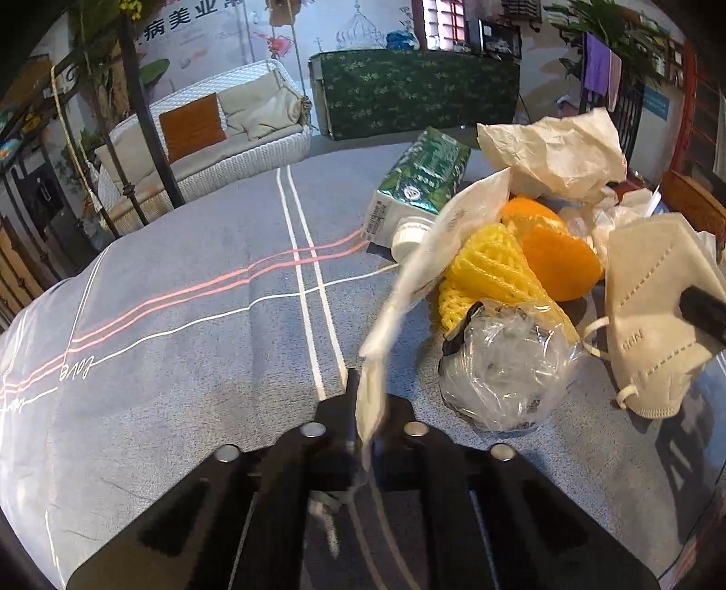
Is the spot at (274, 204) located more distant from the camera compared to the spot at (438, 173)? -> Yes.
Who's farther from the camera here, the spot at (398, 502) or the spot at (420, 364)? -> The spot at (420, 364).
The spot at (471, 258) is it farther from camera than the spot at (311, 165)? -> No.
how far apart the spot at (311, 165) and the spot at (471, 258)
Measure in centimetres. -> Around 26.5 centimeters.
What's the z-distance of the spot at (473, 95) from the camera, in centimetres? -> Around 174.6 centimeters.
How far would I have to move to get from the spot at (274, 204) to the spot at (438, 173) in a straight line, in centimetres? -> Around 16.9 centimeters.
